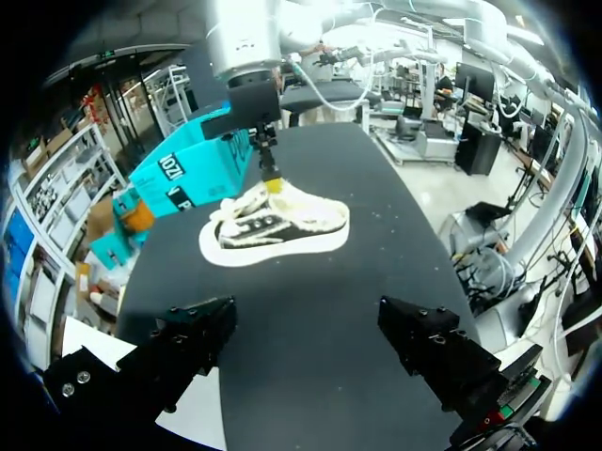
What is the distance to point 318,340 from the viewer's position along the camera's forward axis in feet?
0.76

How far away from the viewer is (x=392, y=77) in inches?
102.10

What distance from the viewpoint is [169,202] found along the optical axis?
428 millimetres

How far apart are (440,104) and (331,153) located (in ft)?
7.64

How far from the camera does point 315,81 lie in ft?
6.38

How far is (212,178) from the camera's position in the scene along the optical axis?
40.6 cm

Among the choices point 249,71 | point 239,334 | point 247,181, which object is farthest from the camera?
point 247,181

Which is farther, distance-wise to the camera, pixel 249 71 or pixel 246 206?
pixel 246 206

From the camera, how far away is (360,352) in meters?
0.21

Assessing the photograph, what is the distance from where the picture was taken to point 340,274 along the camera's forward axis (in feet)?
0.95

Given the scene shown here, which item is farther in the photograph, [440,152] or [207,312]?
[440,152]

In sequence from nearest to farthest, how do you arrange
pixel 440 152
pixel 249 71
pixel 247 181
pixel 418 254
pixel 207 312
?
pixel 207 312 < pixel 249 71 < pixel 418 254 < pixel 247 181 < pixel 440 152

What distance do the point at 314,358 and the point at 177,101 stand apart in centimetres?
415.4

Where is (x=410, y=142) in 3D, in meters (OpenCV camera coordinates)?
(1.182, -1.013, 1.886)

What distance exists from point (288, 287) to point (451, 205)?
64.41 inches

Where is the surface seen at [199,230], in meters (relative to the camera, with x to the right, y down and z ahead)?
(-0.237, -0.001, 0.396)

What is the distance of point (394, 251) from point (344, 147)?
0.39 meters

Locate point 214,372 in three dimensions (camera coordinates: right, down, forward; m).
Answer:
(-0.127, 0.195, 0.201)

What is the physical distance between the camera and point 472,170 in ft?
5.00

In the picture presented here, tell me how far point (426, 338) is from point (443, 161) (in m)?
2.29

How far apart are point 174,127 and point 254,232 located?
157.47 inches

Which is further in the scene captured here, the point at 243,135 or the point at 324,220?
the point at 243,135

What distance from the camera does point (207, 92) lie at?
124.9 cm
